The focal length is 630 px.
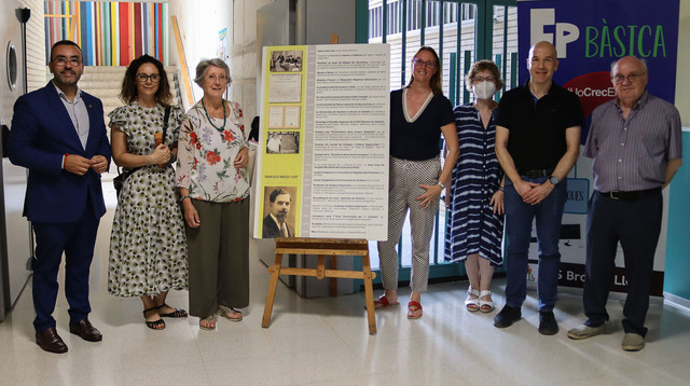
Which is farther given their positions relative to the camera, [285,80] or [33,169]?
[285,80]

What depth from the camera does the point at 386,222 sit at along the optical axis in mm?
3438

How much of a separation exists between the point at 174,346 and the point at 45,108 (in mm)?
1335

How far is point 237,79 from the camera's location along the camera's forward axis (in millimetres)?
6398

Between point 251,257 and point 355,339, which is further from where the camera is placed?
point 251,257

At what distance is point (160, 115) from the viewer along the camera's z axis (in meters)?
3.33

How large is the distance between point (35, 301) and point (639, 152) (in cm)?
313

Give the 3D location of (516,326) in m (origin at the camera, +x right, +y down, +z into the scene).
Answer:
(0.98, 0.76, 3.61)

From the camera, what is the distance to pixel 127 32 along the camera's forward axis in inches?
508

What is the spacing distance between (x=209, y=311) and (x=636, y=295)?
229 centimetres

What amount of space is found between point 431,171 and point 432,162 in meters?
0.06

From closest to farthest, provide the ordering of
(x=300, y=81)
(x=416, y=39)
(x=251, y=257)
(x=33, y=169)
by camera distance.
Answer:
1. (x=33, y=169)
2. (x=300, y=81)
3. (x=251, y=257)
4. (x=416, y=39)

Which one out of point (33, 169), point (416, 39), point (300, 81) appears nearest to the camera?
point (33, 169)

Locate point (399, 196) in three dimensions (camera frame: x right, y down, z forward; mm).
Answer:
(316, 22, 3684)

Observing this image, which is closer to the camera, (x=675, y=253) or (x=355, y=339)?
(x=355, y=339)

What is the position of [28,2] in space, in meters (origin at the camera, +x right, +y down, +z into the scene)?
(-2.93, -1.76, 5.88)

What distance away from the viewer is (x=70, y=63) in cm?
304

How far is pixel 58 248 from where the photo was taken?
3.12 metres

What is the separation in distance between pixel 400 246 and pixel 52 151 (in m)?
2.36

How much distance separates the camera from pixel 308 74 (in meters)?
3.55

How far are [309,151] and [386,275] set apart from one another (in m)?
0.95

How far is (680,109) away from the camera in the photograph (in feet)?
13.3

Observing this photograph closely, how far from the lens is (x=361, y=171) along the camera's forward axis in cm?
347
